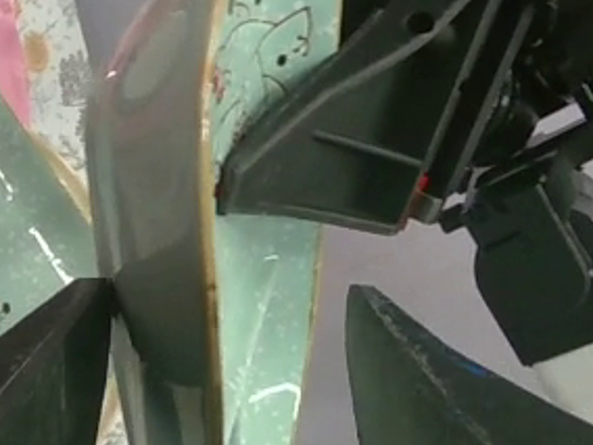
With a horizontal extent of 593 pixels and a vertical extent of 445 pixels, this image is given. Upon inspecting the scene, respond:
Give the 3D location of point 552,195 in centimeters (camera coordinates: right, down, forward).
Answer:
(9.7, -1.1, 32.1)

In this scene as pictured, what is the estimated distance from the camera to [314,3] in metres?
0.21

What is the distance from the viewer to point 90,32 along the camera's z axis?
0.71 metres

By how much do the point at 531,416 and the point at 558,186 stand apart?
0.822ft

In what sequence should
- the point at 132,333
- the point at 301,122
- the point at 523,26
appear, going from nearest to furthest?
the point at 132,333 < the point at 301,122 < the point at 523,26

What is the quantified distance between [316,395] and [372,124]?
566mm

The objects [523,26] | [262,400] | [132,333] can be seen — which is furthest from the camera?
[523,26]

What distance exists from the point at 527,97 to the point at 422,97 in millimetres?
94

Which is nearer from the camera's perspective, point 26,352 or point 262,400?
point 26,352

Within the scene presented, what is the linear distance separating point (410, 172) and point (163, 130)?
14.3 cm

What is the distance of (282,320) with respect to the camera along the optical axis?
24.9 centimetres

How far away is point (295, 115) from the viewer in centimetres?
21.3

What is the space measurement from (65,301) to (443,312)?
0.60 m

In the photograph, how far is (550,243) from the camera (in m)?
0.32

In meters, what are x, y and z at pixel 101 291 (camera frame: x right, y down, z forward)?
(-0.034, 0.012, 0.140)

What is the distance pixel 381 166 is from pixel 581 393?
0.17m

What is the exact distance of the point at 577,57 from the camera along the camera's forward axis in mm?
310

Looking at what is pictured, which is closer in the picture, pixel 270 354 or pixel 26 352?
pixel 26 352

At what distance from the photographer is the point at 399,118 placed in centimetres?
24.9

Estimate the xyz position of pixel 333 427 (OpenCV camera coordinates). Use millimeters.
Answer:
(33, 192, 779)

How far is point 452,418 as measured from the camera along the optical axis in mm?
87

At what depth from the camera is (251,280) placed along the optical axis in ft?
0.75

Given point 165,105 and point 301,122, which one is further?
point 301,122
